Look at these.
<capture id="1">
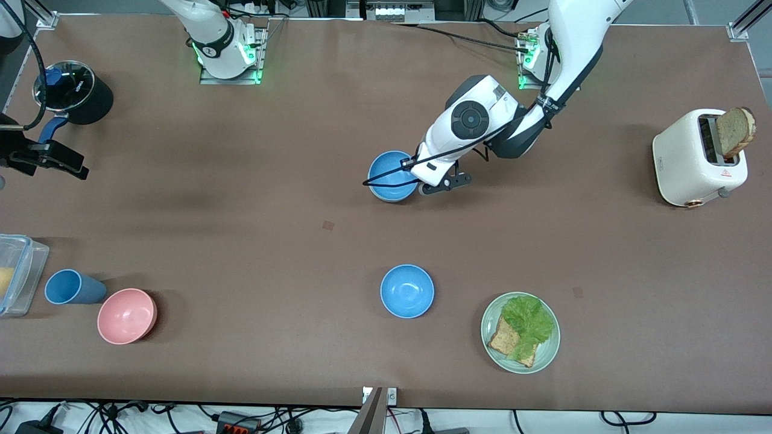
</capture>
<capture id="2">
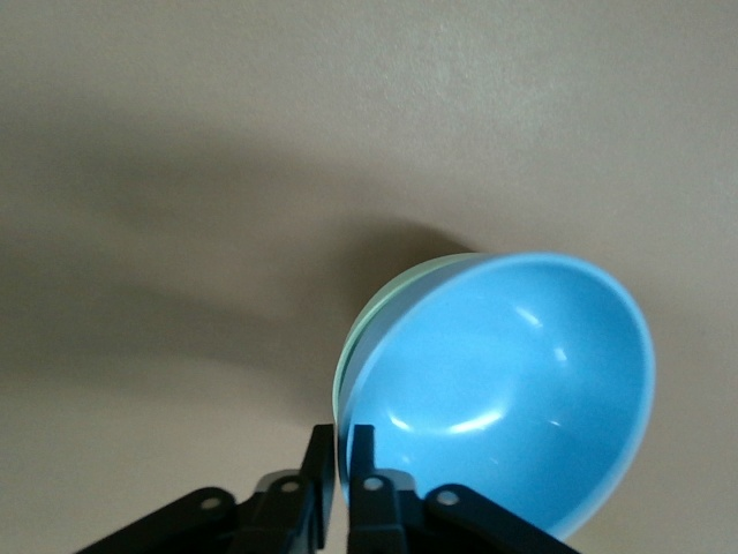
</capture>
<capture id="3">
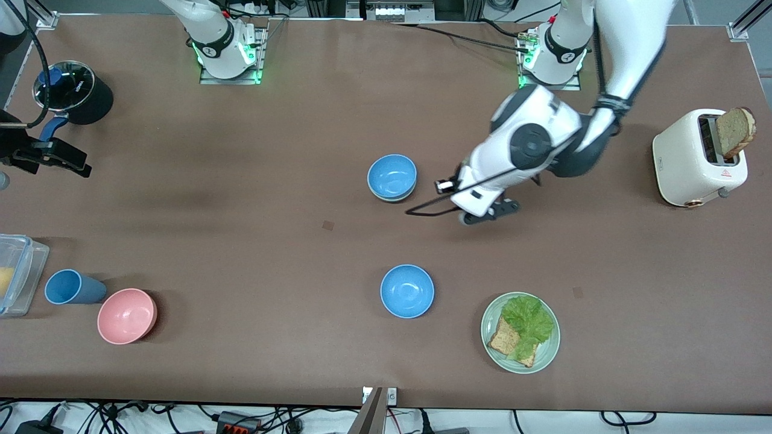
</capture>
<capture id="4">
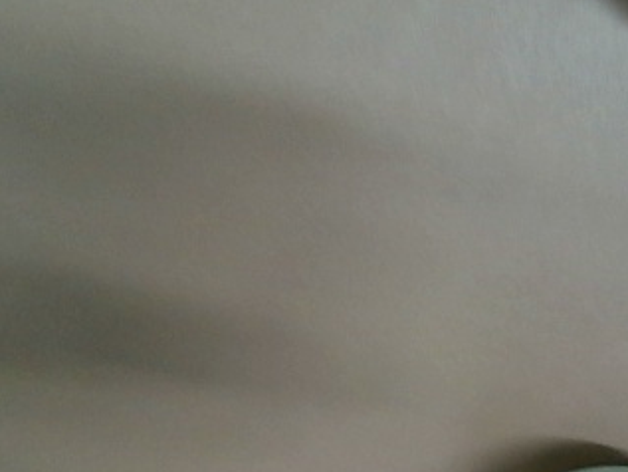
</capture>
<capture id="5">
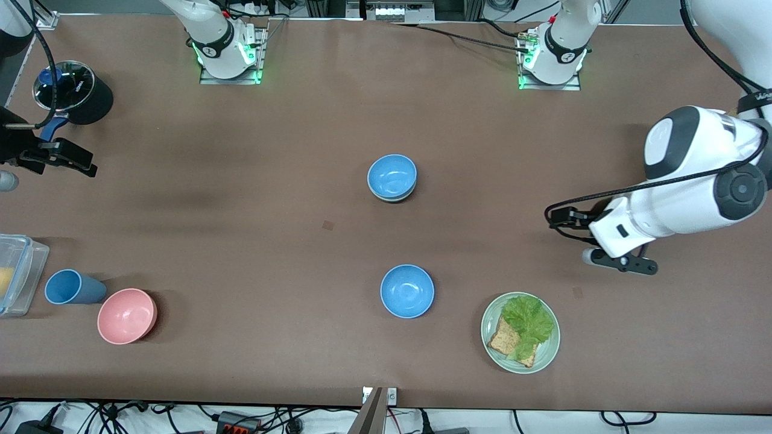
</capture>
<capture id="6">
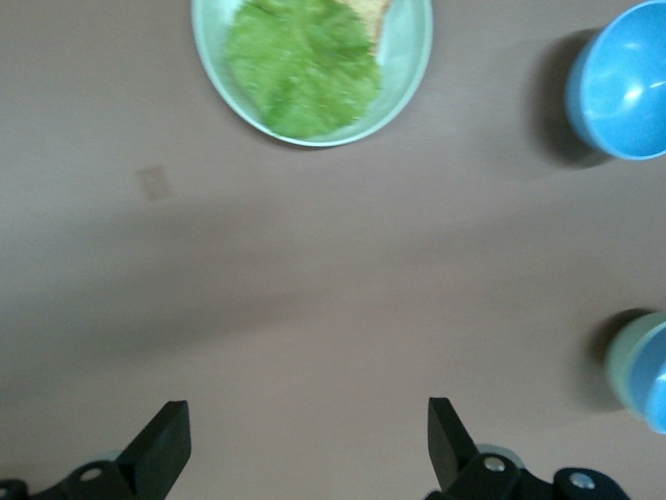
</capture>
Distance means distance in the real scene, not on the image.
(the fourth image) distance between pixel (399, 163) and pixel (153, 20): 106 millimeters.
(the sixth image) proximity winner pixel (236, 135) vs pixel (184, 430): Pixel (184, 430).
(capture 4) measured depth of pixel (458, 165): 318 millimeters.
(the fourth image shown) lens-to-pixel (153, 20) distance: 308 millimeters.
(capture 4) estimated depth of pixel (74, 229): 327 millimeters.
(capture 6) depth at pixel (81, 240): 377 millimeters.
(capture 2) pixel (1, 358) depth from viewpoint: 236 millimeters.
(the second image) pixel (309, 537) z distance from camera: 115 millimeters.
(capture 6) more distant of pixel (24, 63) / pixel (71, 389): Pixel (71, 389).
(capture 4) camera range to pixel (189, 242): 328 millimeters.
